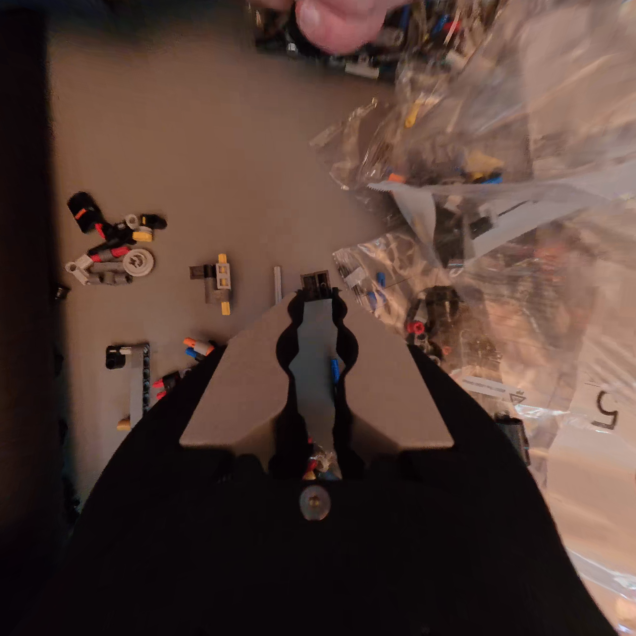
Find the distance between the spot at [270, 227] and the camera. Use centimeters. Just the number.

18.5

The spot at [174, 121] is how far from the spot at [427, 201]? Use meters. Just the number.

0.182

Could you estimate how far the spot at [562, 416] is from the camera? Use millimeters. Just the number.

142

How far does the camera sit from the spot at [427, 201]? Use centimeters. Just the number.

13.9

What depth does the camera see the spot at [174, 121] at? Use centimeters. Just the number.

18.7

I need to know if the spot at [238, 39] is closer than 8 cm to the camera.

No

